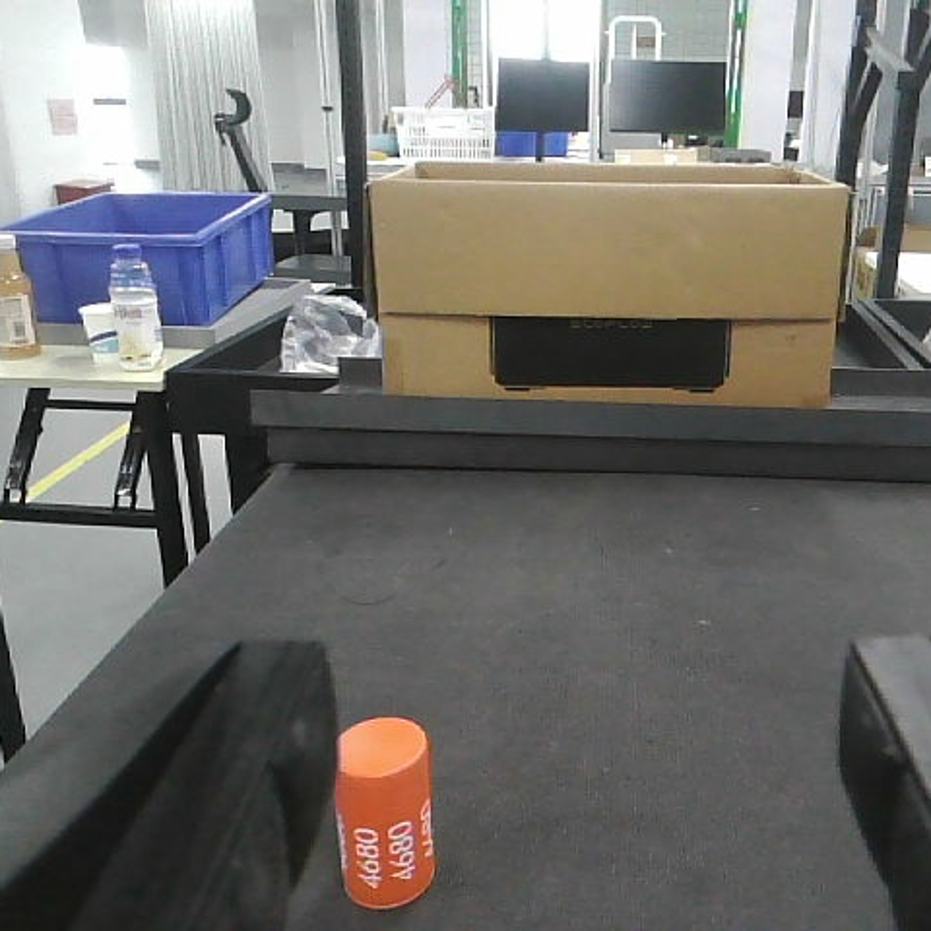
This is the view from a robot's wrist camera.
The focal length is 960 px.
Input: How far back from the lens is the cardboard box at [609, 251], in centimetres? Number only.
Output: 93.6
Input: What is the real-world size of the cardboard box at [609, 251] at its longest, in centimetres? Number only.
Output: 45.0
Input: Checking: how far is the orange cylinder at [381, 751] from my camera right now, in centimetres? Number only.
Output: 46.1
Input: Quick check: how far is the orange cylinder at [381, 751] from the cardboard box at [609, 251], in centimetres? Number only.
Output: 58.8
